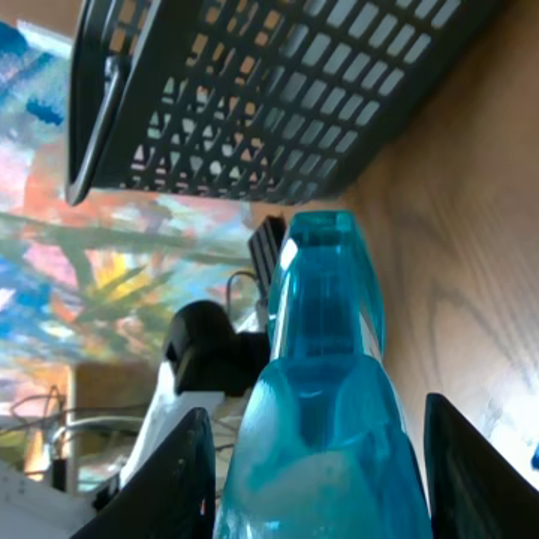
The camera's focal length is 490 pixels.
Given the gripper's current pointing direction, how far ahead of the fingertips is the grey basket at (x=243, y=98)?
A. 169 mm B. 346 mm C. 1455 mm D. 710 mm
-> B
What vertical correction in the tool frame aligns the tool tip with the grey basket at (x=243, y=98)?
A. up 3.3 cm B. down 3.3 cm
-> A
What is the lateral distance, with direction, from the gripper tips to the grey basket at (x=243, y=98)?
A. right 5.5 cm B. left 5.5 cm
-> B
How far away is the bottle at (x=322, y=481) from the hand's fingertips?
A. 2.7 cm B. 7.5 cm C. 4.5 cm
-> A
